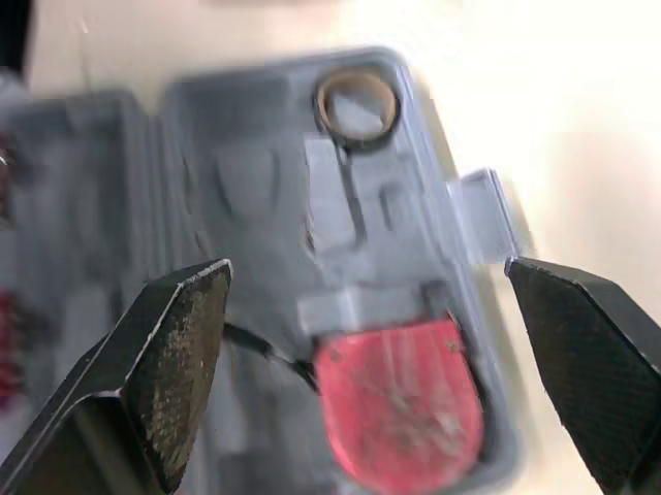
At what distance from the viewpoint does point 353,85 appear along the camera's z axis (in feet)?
0.647

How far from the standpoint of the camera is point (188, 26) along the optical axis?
0.221 metres

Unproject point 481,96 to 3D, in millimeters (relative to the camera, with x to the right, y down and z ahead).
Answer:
(80, -81, 214)

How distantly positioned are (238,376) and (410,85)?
0.506 feet

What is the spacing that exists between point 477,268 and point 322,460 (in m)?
0.101

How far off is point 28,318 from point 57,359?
0.072ft

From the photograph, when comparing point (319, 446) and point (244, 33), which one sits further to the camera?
point (244, 33)

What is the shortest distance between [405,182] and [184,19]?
0.509 ft

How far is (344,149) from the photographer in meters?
0.191

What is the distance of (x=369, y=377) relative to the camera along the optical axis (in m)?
0.155

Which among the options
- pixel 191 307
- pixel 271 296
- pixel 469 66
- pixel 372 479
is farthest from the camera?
pixel 469 66

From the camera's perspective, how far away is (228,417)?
15.2cm

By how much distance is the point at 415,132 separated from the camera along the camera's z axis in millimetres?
192

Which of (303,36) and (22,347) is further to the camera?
(303,36)

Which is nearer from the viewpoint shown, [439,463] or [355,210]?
[439,463]

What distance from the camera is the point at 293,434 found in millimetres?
155

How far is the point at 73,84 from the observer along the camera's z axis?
0.207 metres

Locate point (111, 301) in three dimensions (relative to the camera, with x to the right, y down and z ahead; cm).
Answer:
(-9.1, 2.2, 16.6)

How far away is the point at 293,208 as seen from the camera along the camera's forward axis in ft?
0.606

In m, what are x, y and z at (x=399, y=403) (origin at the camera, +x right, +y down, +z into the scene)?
(0.026, 0.059, 0.153)

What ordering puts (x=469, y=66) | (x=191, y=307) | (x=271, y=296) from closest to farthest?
1. (x=191, y=307)
2. (x=271, y=296)
3. (x=469, y=66)
